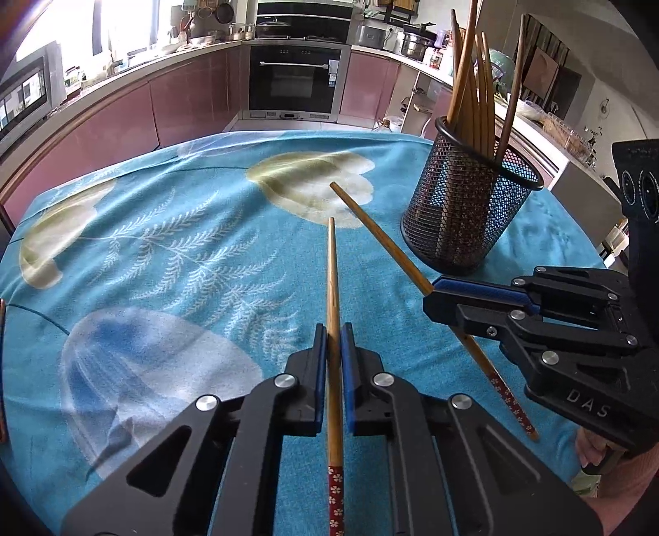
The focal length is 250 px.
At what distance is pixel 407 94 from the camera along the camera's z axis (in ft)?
4.66

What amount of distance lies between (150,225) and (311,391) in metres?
0.18

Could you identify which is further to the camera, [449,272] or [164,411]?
[449,272]

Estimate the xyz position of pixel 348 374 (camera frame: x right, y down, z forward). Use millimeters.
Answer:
(6, 38, 83)

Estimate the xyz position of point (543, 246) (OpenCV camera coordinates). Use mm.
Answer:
(271, -25, 239)

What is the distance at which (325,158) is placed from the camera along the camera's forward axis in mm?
256

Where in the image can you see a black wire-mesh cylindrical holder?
(466,206)

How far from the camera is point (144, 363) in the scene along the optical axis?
0.11 metres

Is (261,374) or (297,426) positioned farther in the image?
(261,374)

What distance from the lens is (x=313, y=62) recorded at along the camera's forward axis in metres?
1.60

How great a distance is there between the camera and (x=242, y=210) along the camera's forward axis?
19.0 cm

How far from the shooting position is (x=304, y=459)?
0.10m

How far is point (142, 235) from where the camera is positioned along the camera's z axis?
0.525 ft

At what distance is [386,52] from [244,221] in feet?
7.36

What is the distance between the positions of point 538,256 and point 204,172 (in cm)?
37.8

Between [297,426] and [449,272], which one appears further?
[449,272]

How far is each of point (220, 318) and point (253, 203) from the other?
10.2 centimetres

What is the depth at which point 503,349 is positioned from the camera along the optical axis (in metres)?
0.09
